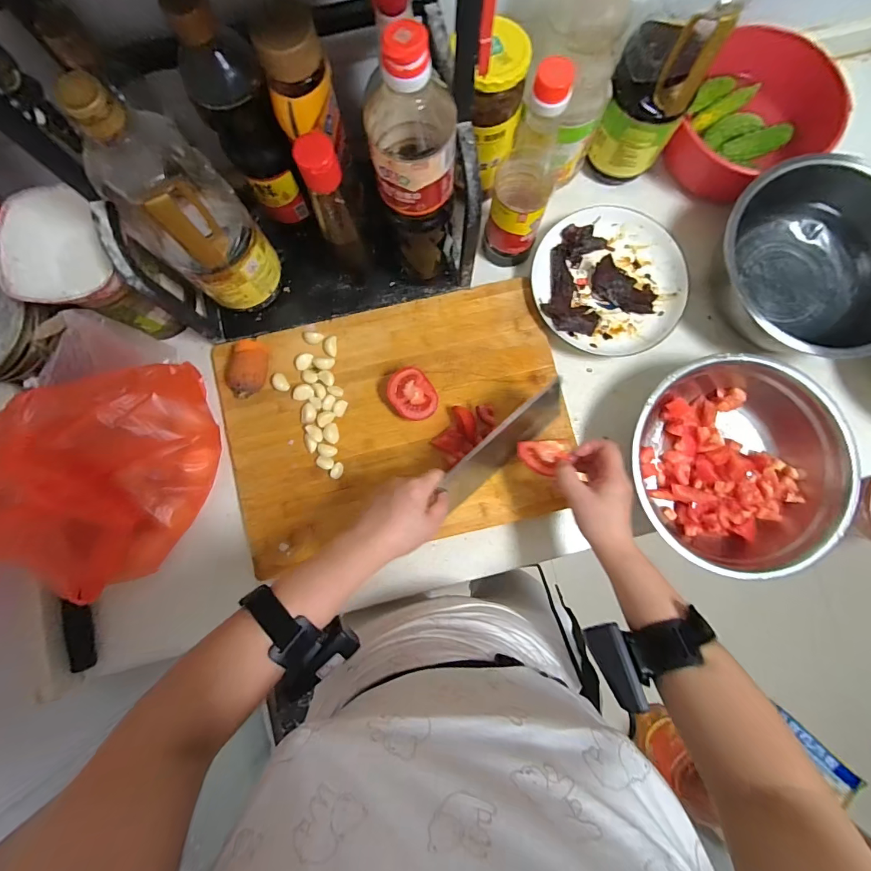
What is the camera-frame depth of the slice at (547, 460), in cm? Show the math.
Opposite edges: (517, 454), (570, 454)
Physical span across the line of sight ≈ 6.0 cm
Apparent span = 570 - 517 = 53 px
Focal length ≈ 400 px
Distance from the camera = focal length × physical span / apparent span = 400 × 6.0 / 53 = 45.3 cm
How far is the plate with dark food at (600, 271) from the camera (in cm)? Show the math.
Opposite edges: (529, 280), (689, 280)
Physical span across the line of sight ≈ 21.3 cm
Apparent span = 689 - 529 = 160 px
Distance from the camera = focal length × physical span / apparent span = 400 × 21.3 / 160 = 53.2 cm
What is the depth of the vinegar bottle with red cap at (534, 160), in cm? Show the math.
Opposite edges: (570, 60), (494, 264)
Physical span across the line of sight ≈ 23.5 cm
Apparent span = √((570 - 494)² + (264 - 60)²) = 218 px
Distance from the camera = focal length × physical span / apparent span = 400 × 23.5 / 218 = 43.1 cm
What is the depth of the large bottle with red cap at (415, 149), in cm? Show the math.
Opposite edges: (413, 18), (413, 277)
Physical span across the line of sight ≈ 26.0 cm
Apparent span = 277 - 18 = 259 px
Distance from the camera = focal length × physical span / apparent span = 400 × 26.0 / 259 = 40.2 cm
